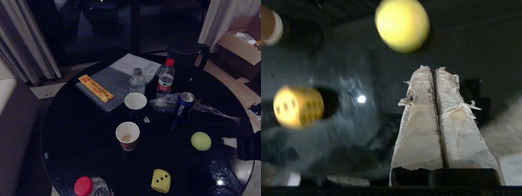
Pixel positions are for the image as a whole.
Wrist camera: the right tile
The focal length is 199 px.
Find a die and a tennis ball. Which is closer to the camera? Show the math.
Die: pixel (299, 106), depth ≈ 28.1 cm
Tennis ball: pixel (402, 22), depth ≈ 23.1 cm
Comparison: 23.1 < 28.1
Closer to the camera: tennis ball
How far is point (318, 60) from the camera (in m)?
0.338
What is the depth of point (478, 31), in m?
0.267
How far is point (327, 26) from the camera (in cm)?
33.5
